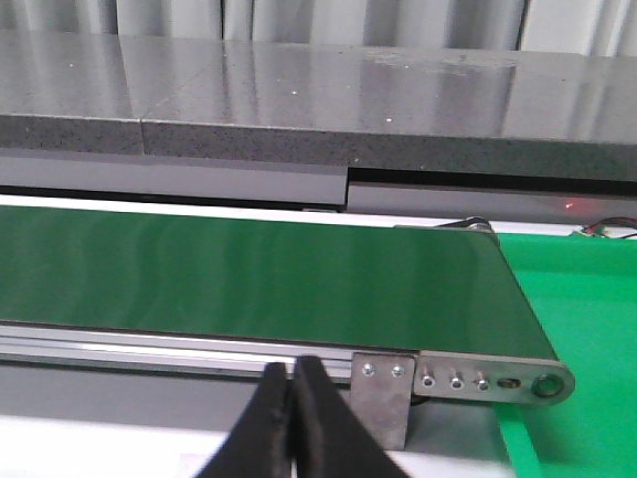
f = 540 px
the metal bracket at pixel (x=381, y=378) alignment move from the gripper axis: right 48 mm, then down 94 mm
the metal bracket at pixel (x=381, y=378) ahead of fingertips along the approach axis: 150 mm
